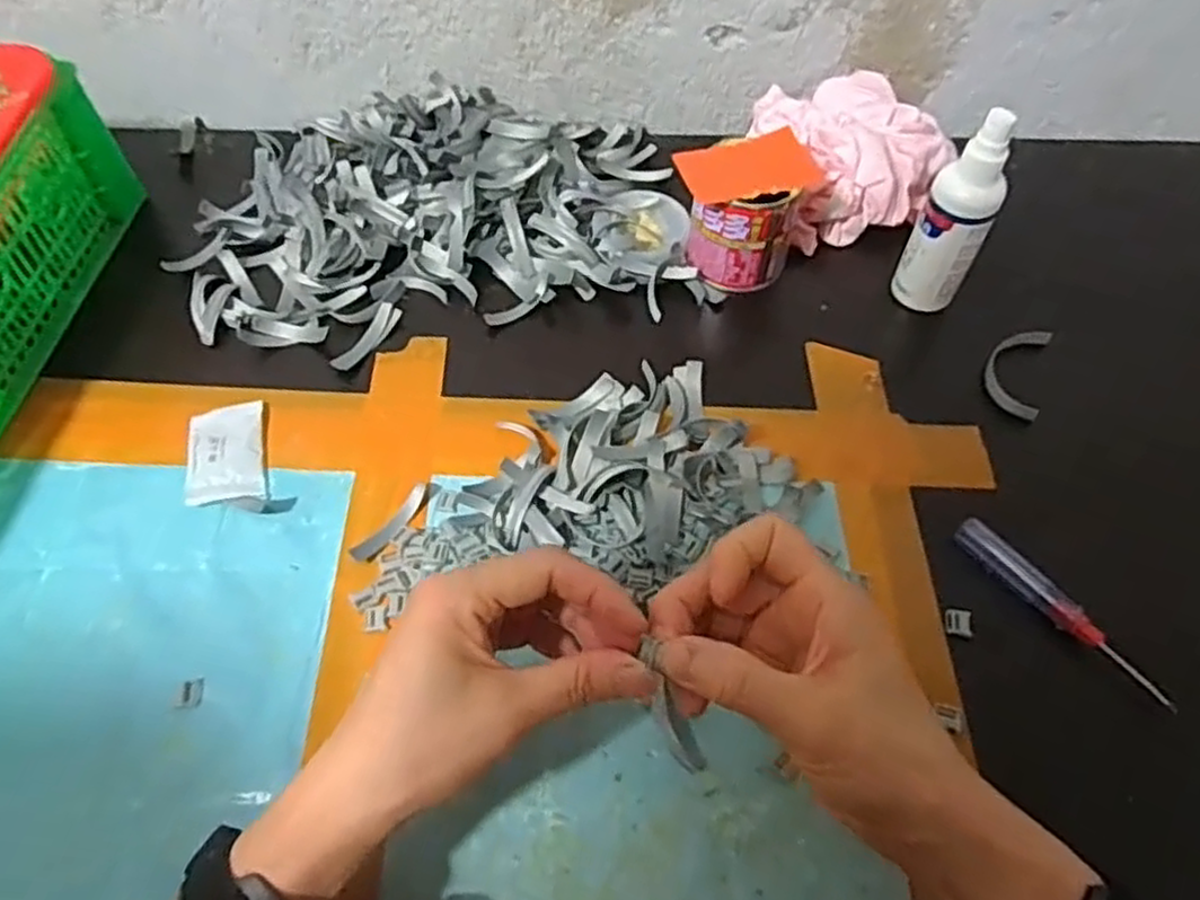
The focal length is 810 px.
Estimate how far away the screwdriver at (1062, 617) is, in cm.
40.6
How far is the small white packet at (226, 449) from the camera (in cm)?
44.8
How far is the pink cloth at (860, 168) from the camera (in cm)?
55.8
